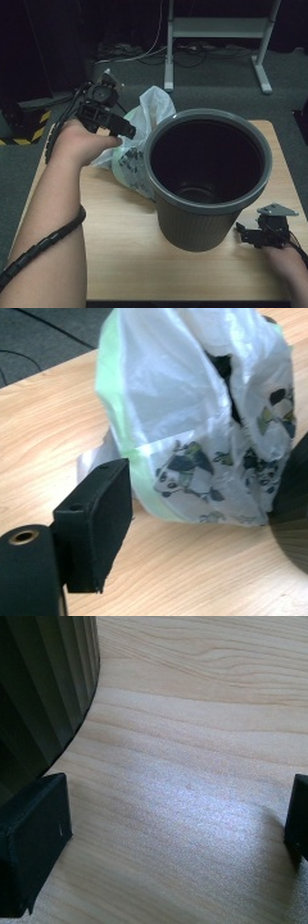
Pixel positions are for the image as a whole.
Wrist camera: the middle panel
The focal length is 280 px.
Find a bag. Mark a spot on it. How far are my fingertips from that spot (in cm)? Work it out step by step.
Where the fingertips would meet: pixel (216, 481), depth: about 11.4 cm
Bag: pixel (203, 416), depth: about 23.8 cm
Forward = object depth - fingertip depth = 23.8 - 11.4 = 12.4 cm
Right of the fingertips: about -0.1 cm
Down from the fingertips: about -4.7 cm
Total distance = sqrt(forward^2 + right^2 + down^2) = sqrt(12.4^2 + (-0.1)^2 + (-4.7)^2) = 13.3 cm
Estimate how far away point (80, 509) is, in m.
0.069
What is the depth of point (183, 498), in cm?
28.2
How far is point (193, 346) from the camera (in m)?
0.228
